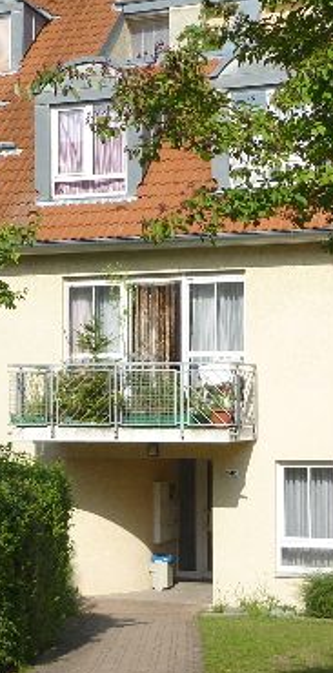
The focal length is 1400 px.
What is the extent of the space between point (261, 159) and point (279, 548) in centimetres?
1168

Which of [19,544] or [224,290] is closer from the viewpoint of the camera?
[19,544]

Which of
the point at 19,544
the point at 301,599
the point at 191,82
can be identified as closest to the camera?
the point at 191,82

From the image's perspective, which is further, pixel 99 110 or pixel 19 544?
pixel 99 110

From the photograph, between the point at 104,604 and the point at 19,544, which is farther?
the point at 104,604

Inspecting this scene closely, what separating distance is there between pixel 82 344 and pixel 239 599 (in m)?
4.77

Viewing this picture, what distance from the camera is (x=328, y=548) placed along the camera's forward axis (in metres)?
21.6

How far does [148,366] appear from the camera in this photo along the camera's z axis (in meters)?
21.9

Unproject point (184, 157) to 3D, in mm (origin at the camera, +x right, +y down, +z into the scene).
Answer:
(298, -2937, 23014)

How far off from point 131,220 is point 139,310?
4.81 feet

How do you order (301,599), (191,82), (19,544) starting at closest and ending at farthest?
(191,82) < (19,544) < (301,599)

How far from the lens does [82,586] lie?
2291 centimetres

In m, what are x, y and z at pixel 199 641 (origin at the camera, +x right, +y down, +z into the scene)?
(0.42, 3.91, 17.95)

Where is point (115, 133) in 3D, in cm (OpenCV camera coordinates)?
(-43, -173, 1195)

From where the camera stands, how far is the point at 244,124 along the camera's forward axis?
37.1 feet

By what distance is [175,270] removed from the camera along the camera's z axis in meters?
22.4

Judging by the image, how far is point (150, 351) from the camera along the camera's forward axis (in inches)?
893

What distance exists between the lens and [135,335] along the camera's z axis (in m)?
22.7

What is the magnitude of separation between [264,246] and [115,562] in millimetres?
5869

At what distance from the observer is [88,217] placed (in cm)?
2282

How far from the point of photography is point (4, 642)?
581 inches

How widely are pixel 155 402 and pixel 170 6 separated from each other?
25.3 ft

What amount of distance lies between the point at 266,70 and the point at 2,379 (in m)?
6.61
